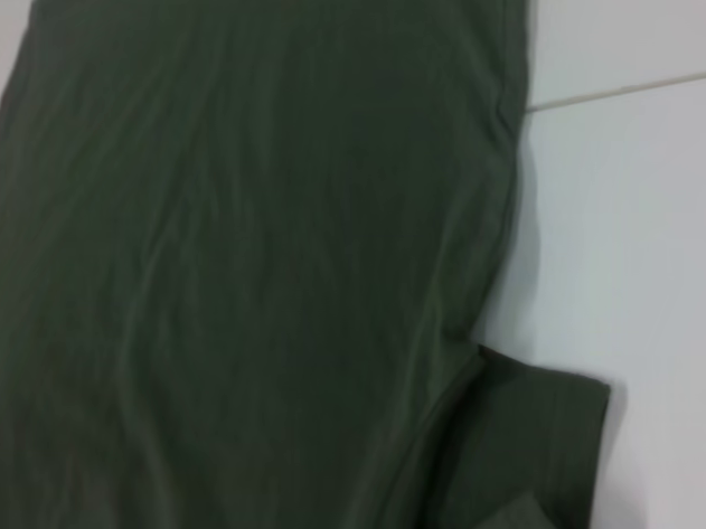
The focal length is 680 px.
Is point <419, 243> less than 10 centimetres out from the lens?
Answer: no
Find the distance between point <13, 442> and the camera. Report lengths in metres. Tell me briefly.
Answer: Seen from the camera, point <13, 442> lies at a depth of 0.456 metres.
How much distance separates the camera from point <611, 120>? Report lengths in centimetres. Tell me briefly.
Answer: In camera coordinates, point <611, 120> has a depth of 34.0 centimetres.
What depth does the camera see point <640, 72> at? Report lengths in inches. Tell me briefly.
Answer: The estimated depth of point <640, 72> from the camera is 13.5 inches.
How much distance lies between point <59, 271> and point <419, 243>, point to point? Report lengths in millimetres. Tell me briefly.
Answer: The 3D distance between point <59, 271> and point <419, 243> comes to 293 millimetres.
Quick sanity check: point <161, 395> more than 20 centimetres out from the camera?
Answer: yes
